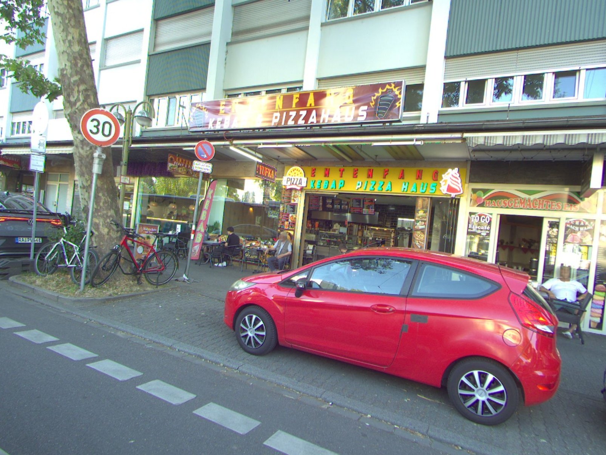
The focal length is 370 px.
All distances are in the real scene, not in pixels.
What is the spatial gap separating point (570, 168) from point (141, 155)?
1228 cm

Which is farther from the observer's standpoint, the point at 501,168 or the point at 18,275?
the point at 501,168

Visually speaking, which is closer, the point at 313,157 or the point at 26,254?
the point at 26,254

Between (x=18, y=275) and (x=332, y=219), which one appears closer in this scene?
(x=18, y=275)

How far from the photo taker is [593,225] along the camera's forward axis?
25.5ft

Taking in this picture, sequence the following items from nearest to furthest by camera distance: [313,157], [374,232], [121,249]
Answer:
[121,249] < [313,157] < [374,232]

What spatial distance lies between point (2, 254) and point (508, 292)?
893 cm

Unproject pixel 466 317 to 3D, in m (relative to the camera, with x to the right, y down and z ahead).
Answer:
(1.53, 0.81, 3.54)

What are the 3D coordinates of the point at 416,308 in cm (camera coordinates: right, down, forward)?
(112, 77, 371)

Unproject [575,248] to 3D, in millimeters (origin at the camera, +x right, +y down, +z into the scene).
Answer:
(5676, 418, 7963)

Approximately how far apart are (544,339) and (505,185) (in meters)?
6.03

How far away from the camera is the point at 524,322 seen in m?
3.44

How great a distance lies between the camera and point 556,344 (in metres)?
3.44

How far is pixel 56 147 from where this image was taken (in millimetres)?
13560

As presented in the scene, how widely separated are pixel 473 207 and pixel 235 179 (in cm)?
724

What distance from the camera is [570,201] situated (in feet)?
26.1

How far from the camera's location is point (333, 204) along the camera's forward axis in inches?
556

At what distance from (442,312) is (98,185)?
19.3 feet

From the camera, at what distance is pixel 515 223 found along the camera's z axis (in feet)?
40.1

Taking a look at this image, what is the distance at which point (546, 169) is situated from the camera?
324 inches

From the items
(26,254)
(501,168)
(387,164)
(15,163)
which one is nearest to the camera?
(26,254)

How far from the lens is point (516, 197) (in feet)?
27.7

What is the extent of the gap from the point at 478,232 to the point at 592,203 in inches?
84.9
